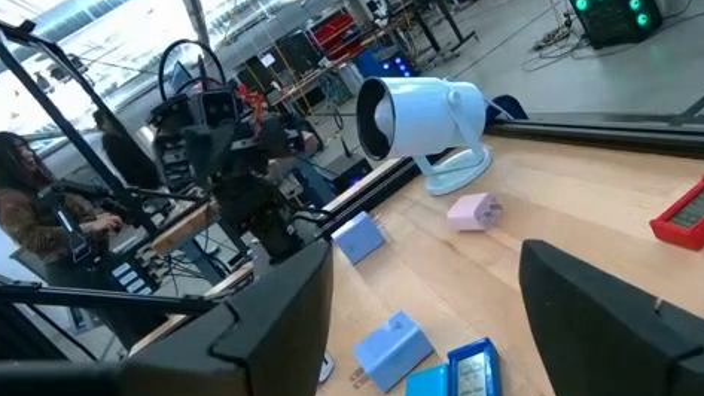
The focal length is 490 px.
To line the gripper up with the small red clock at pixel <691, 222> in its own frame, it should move 8.0 inches to the right and 3.5 inches down.
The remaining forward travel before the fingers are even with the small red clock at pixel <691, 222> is 8.3 inches.
